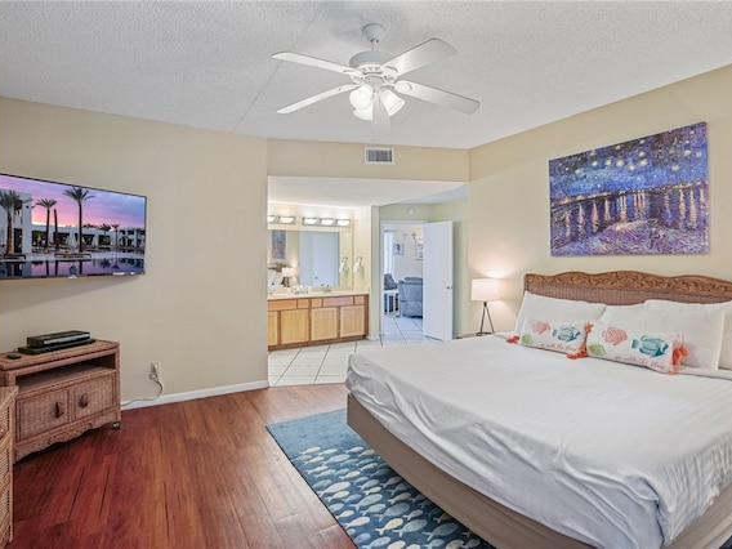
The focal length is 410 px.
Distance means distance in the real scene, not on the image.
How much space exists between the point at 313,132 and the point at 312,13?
202 cm

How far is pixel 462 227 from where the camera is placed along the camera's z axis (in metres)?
6.62

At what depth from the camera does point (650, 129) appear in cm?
307

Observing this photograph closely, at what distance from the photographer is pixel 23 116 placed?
3.29 m

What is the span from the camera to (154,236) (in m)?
3.82

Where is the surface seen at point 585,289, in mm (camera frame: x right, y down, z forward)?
(1891, 128, 3473)

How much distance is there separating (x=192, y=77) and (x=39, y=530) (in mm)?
2782

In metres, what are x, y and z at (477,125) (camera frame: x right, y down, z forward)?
(1.06, -1.42, 3.88)

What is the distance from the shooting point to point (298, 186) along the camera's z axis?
4977mm

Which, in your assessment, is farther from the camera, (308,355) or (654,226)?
(308,355)

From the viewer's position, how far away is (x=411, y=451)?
2.26 m

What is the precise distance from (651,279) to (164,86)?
3.87 metres

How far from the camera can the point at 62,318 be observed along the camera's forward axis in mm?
3455

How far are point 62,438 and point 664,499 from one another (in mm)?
3541

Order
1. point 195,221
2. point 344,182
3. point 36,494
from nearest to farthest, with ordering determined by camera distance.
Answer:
point 36,494 → point 195,221 → point 344,182

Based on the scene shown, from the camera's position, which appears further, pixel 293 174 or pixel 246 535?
pixel 293 174

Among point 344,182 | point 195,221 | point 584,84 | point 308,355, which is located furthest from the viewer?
point 308,355

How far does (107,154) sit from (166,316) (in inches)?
59.1

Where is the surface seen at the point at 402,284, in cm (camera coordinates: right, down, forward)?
(86, 23, 951)

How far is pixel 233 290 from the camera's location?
4.24 metres

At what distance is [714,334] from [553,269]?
1.50 m

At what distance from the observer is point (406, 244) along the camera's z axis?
10704 mm

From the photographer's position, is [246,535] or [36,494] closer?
[246,535]
